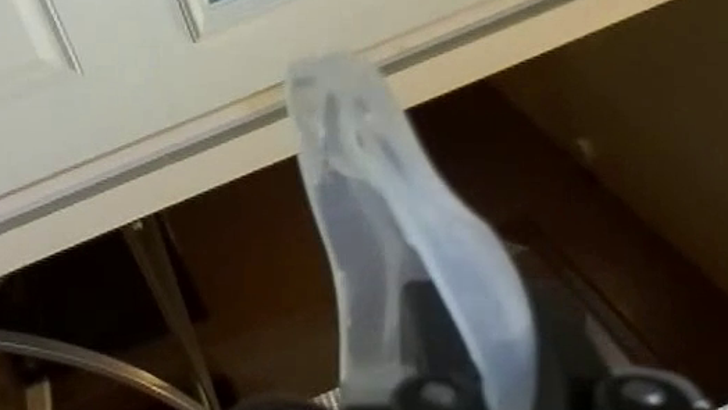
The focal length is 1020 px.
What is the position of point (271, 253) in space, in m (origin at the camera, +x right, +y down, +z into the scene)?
(-0.382, 0.200, 4.159)

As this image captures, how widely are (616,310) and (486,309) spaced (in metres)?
3.69

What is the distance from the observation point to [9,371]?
12.221ft

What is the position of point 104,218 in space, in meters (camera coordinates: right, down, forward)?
(-0.374, 0.020, 1.449)

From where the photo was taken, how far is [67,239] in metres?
1.45

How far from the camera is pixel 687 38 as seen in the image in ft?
8.96

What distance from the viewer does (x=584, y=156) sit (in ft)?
12.83

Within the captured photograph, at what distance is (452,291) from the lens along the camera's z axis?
0.15 metres

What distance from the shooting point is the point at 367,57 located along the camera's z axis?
146.5 cm

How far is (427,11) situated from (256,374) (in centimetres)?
265.3

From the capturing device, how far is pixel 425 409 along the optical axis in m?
0.12

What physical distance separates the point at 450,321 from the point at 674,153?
3121 mm

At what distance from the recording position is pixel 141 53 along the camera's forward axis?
1347 mm

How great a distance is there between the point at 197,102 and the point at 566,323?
1296mm

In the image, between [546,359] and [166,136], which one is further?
[166,136]

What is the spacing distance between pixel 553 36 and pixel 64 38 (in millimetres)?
721

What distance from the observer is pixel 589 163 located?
13.085ft

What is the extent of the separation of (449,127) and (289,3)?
130.44 inches

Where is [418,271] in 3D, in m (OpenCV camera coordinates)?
(0.008, 0.010, 0.159)
